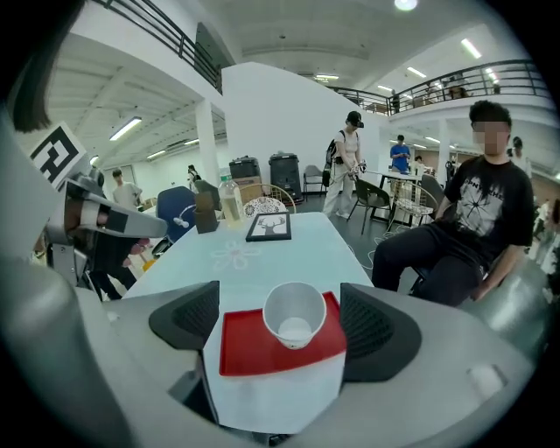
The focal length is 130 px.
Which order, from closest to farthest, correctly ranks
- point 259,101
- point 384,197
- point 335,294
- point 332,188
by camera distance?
1. point 335,294
2. point 384,197
3. point 332,188
4. point 259,101

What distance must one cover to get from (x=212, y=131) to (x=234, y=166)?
858mm

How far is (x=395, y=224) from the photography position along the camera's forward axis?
61.92 inches

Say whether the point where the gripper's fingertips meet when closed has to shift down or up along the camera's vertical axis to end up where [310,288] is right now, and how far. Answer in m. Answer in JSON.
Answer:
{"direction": "down", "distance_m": 0.033}

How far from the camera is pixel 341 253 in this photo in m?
0.328

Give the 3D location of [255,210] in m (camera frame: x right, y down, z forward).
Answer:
(-0.182, -0.084, 1.020)

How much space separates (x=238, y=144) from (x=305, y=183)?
1784mm

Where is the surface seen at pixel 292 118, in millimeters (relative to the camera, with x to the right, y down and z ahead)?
(313, -2261, 2486)

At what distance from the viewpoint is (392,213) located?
148.3 centimetres

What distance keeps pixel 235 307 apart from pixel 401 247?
0.759 m

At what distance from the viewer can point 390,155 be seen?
2.330 metres

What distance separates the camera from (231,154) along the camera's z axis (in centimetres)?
282.1

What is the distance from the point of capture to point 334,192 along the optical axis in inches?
68.87

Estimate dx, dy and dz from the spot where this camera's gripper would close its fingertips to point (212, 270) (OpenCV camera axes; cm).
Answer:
(-16.8, 7.8, 21.1)

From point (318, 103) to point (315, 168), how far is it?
1.526m

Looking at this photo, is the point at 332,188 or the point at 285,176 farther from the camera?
the point at 285,176

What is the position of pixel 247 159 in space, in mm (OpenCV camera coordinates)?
(-599, -1179, 2374)

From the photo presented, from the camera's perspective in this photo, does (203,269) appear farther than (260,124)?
No

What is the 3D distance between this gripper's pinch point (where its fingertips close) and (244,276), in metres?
0.216

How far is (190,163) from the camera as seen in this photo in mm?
4006

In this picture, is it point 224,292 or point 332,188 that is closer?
point 224,292

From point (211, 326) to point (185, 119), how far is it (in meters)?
4.553

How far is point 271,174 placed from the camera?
2.480 meters

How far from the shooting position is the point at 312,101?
231.0 cm

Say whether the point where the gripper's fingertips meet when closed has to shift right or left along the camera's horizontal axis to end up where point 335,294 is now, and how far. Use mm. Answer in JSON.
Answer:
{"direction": "right", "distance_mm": 116}

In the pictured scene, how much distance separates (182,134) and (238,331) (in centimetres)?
566.8

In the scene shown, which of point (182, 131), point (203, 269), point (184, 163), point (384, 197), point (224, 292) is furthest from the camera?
point (184, 163)
